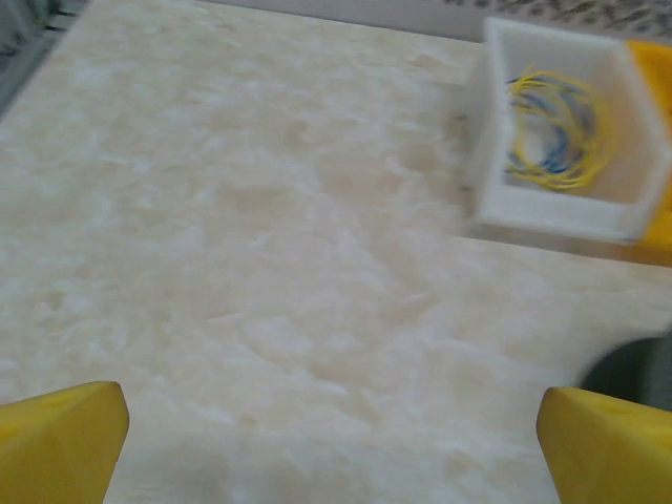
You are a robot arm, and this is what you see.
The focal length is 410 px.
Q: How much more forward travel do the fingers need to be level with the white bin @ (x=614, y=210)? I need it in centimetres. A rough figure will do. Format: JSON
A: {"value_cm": 21}
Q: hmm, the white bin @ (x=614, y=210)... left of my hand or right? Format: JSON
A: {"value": "right"}
